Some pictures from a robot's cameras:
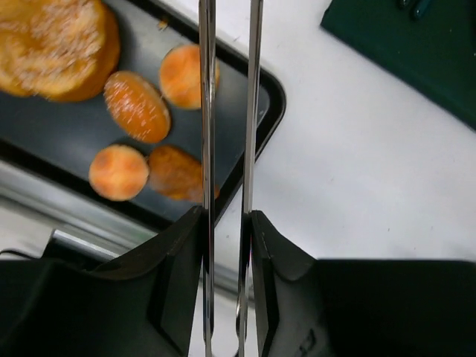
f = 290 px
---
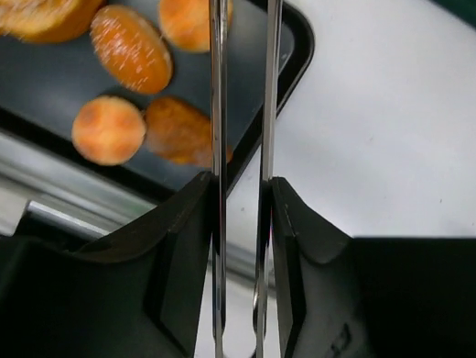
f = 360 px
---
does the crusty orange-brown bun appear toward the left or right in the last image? left
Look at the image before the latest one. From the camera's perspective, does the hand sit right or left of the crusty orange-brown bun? right
